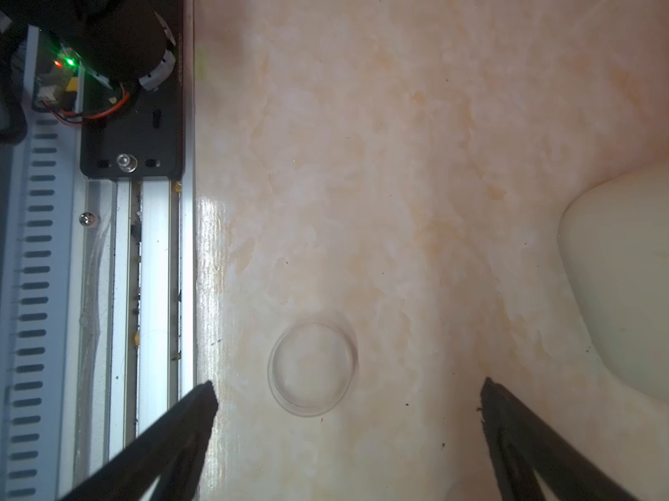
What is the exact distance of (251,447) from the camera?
0.730 ft

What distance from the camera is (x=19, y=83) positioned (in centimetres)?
23.3

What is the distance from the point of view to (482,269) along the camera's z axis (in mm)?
254

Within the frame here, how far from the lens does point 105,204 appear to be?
228mm

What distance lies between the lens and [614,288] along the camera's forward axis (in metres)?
0.217

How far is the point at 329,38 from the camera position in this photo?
10.28 inches

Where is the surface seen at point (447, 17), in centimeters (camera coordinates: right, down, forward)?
(11.6, -22.3, 27.6)

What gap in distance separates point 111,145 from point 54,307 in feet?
0.398

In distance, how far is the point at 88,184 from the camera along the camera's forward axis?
0.749ft

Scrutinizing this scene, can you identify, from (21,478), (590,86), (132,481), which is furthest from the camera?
(590,86)

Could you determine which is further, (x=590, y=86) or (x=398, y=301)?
(x=590, y=86)

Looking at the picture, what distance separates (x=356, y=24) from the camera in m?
0.265

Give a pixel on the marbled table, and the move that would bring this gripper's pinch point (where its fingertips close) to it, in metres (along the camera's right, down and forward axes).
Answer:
[420, 173], offset (0.076, -0.115, 0.161)

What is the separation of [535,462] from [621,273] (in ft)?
0.732

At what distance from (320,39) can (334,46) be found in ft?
0.047

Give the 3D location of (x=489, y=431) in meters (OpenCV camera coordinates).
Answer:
(0.052, 0.056, 0.092)

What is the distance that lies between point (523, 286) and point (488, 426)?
208 millimetres

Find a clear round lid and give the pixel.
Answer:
(312, 368)

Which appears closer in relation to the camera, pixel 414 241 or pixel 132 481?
pixel 132 481
